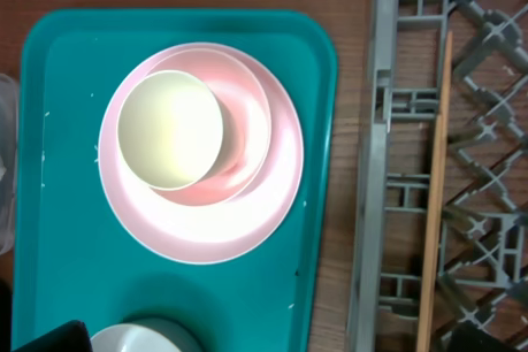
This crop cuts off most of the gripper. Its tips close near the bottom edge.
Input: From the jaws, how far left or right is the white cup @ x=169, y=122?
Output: 6.5 cm left
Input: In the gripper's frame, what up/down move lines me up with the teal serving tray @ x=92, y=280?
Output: 15.1 cm down
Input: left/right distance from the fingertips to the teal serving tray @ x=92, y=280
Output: 17.6 cm left
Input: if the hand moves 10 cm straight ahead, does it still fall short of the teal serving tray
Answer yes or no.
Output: yes
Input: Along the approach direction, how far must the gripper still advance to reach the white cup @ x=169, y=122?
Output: about 17.1 cm
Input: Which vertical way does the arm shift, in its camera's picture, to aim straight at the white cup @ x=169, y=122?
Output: up
